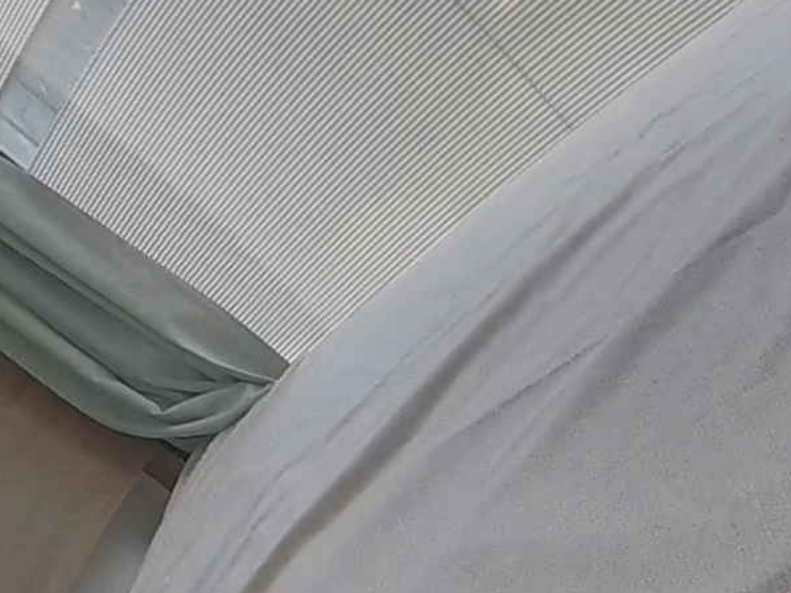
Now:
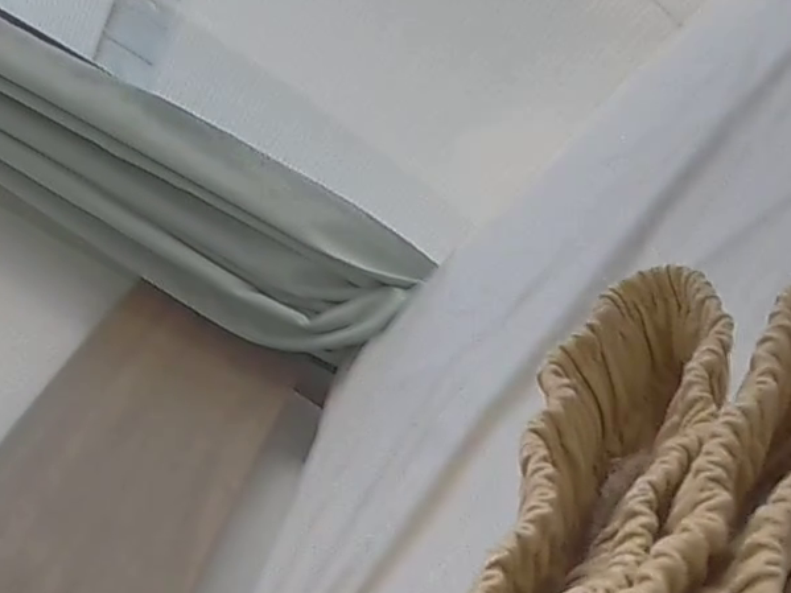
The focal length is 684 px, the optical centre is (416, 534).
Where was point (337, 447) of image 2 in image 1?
[174, 540]
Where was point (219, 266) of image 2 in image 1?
[80, 349]
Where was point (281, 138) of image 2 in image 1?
[153, 229]
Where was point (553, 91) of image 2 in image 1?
[410, 212]
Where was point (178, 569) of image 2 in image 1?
out of view
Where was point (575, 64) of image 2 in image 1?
[432, 188]
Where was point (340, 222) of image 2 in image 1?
[199, 318]
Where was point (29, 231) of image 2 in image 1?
out of view
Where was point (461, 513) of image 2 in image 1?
out of view
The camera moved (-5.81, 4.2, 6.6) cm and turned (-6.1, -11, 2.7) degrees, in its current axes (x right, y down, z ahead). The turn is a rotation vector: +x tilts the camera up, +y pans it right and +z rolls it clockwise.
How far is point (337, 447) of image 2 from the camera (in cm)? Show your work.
In image 1: (174, 540)
Lens distortion: small
With the camera's turn undone = (174, 540) rotated by (6.1, 11, -2.7) degrees = (312, 476)
Parallax in y = 476 − 447 = 29 px
Pixels from centre = 476 − 534 = -58 px
Depth = (focal length × move down − pixels from centre × move ahead) / parallax = (684 × 4.2 − (-58) × 6.6) / 29 = (2872.8 − (-382.8)) / 29 = 3255.6 / 29 = 112.3 cm
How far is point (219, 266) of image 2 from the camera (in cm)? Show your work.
In image 1: (80, 349)
Lens distortion: too large to triangulate
Depth ≈ 123.5 cm
